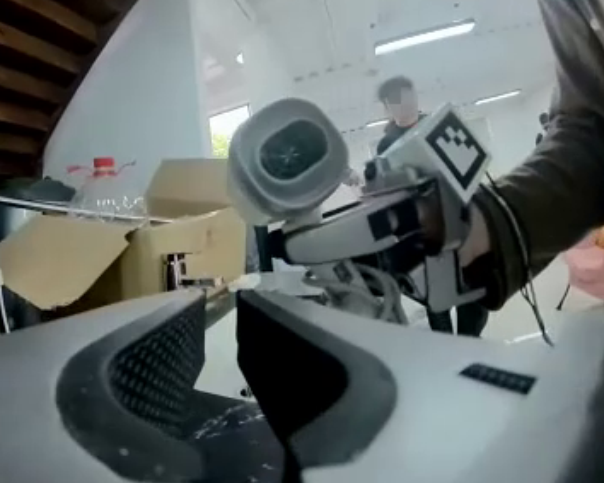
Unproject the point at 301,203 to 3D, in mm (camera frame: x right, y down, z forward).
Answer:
(0, -23, 163)

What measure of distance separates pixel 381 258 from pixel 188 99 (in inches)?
52.96

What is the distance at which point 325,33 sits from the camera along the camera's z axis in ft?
7.461

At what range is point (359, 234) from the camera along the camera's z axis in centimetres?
20.5

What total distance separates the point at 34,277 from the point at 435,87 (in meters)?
5.541

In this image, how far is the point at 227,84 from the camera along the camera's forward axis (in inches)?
81.30

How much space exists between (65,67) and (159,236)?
1.651 m

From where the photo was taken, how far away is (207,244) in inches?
29.73

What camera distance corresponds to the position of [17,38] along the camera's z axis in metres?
0.562

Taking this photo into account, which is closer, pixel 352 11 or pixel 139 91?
pixel 139 91

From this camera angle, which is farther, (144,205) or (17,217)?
(17,217)

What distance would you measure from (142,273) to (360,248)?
0.540 meters

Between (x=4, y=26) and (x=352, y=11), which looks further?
(x=352, y=11)

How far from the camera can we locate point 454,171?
0.650 ft

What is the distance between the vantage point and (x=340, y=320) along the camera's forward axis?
0.086 metres

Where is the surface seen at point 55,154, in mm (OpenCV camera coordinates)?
(-1870, -574, 1305)

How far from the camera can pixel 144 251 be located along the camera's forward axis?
0.536 metres

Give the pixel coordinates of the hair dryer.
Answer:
(289, 157)
